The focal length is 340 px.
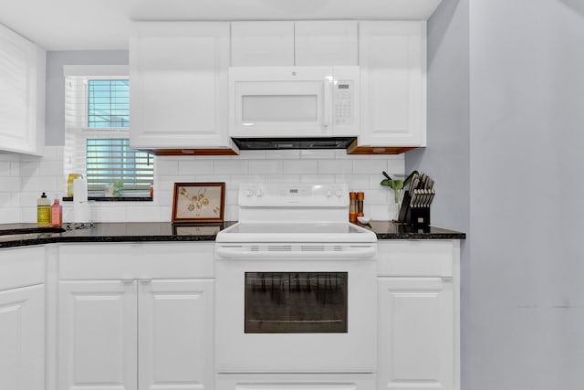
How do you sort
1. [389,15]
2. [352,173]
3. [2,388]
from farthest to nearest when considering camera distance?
[352,173] > [389,15] > [2,388]

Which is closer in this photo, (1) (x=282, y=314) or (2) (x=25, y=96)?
(1) (x=282, y=314)

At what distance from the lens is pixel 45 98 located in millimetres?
2359

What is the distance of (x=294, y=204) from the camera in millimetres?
2199

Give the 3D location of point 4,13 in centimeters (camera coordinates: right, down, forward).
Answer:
(-163, -103, 191)

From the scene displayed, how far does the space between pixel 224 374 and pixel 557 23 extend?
2271 millimetres

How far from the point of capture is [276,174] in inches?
92.1

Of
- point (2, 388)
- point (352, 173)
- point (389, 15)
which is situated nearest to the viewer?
point (2, 388)

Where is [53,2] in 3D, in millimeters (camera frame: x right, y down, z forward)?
(-1287, -1038, 1825)

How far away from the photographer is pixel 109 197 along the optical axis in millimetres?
2371

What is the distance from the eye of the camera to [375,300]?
167 cm

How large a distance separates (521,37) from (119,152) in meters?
2.49

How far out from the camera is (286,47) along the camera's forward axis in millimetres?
1999

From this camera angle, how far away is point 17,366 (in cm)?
159

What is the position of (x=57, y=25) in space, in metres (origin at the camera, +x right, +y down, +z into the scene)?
(-1.41, -1.02, 2.04)

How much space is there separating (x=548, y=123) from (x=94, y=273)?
2288mm

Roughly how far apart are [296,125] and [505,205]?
1136 mm

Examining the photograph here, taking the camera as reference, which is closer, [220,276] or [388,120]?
[220,276]

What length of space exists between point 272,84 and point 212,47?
437 mm

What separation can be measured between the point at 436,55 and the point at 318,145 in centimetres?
86

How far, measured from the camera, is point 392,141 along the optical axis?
2018 millimetres

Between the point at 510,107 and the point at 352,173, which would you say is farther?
the point at 352,173

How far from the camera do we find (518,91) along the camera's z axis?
1.55 m
